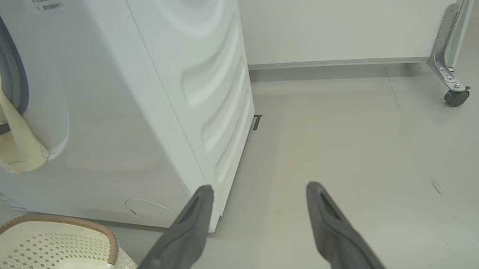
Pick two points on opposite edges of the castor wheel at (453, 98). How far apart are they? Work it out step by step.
Real size ≈ 6.5 cm
Edge pixels: (444, 98), (466, 99)
Size in the image = √((466 - 444)² + (99 - 98)²) = 22 px
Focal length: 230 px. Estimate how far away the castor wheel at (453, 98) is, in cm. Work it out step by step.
Depth = focal length · real size / size in the image = 230 · 6.5 / 22 = 68.0 cm
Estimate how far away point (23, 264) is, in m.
0.443
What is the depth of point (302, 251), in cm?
46.0
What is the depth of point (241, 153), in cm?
63.9
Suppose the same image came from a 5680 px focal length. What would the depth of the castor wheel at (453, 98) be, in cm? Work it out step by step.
Depth = focal length · real size / size in the image = 5680 · 6.5 / 22 = 1678.2 cm
